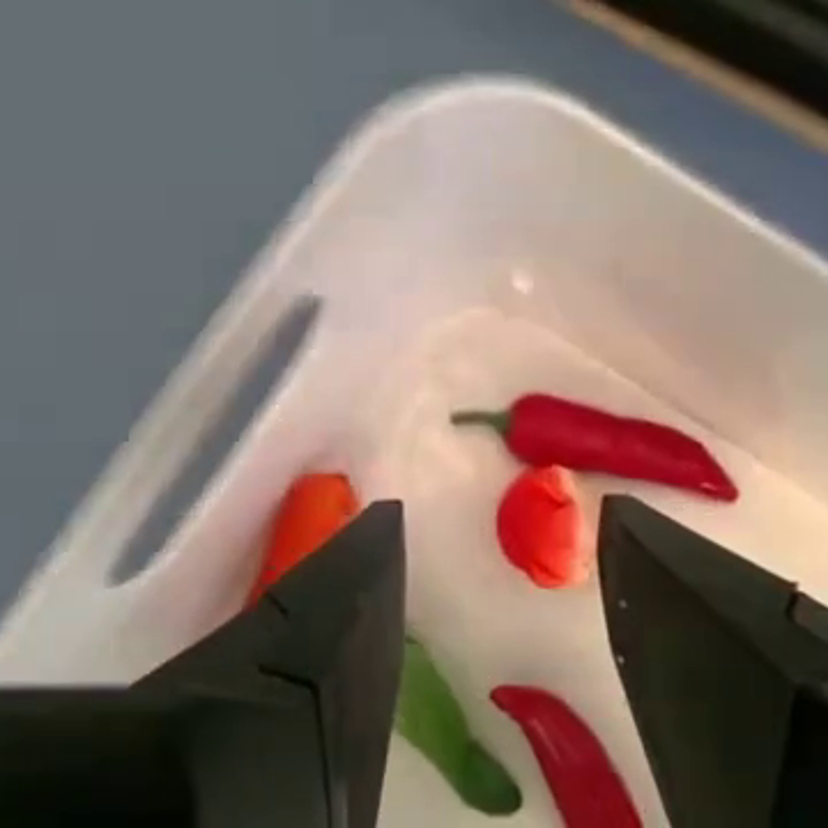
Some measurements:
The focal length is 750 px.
Q: Suppose the camera sits at the origin with axes x right, y down, z forward. Where, in m, is the red chili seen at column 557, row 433?
A: (0.031, 0.004, 0.173)
Q: Along the camera axes (x right, y down, z forward), how far is the green pepper from the camera in each direction? Give signed values in m.
A: (0.002, 0.070, 0.169)
